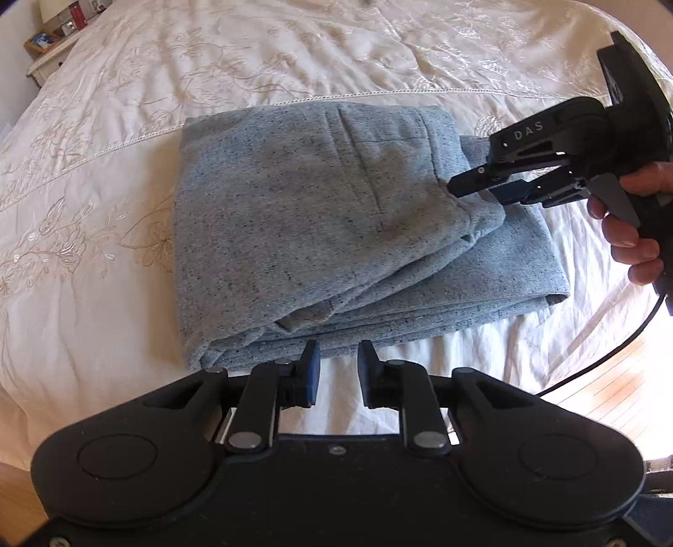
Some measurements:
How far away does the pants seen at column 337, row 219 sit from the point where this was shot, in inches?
8 in.
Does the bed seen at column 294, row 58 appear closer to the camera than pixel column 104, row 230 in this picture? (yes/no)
No.
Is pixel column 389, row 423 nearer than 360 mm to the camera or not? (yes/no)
Yes.
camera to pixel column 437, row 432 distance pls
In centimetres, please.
6 cm.
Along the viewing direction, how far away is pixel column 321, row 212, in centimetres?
21 cm.
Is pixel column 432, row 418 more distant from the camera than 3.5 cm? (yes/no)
Yes.
